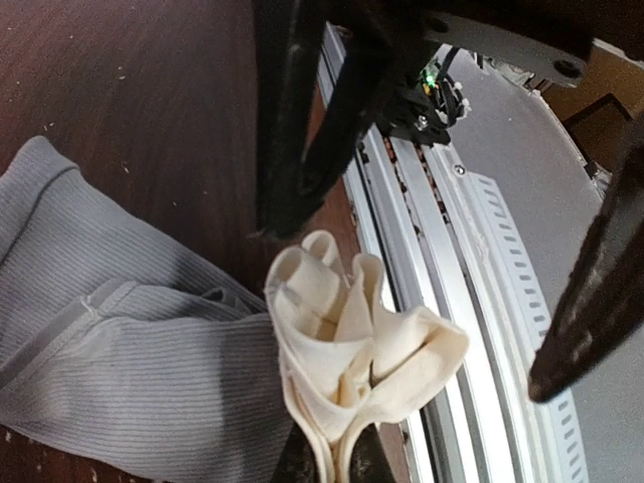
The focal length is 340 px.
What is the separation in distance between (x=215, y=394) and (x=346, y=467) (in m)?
0.058

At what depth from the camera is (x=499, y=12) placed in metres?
0.067

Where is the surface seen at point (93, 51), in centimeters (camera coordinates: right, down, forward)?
(-16.3, -13.6, 16.3)

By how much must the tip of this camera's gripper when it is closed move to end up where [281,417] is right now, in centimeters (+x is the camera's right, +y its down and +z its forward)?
(-1.9, 0.8, 1.8)

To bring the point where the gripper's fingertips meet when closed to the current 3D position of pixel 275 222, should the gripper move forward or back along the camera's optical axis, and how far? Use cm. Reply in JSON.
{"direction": "back", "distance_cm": 1.9}

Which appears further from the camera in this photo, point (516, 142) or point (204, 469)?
point (516, 142)

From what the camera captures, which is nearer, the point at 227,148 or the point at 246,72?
the point at 227,148

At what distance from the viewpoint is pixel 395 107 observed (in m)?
0.246

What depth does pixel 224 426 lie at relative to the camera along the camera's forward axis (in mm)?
104

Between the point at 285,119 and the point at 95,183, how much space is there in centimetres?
12.2

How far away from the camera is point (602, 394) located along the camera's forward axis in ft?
0.699

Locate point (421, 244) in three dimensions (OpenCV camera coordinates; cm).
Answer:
(5.4, -0.4, 20.0)

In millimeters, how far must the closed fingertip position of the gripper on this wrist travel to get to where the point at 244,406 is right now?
35

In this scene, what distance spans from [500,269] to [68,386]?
25.2 centimetres

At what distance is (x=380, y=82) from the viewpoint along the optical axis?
8.5 cm

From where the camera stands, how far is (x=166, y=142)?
0.157 meters

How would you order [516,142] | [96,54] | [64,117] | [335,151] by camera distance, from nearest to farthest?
1. [335,151]
2. [64,117]
3. [96,54]
4. [516,142]

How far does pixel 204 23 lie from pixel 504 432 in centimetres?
36.4

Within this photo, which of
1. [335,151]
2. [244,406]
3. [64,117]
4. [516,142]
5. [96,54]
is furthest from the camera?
[516,142]

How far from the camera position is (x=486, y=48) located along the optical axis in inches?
3.18

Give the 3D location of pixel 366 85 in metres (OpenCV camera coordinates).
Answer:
(0.010, -0.046, 0.086)

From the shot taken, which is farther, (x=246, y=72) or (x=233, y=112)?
(x=246, y=72)

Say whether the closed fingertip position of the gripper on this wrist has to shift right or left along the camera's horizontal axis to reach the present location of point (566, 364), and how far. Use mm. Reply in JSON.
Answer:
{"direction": "right", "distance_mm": 37}

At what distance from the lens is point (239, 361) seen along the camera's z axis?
0.111m

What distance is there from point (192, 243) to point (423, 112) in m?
0.214

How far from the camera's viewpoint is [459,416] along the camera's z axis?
0.505 feet
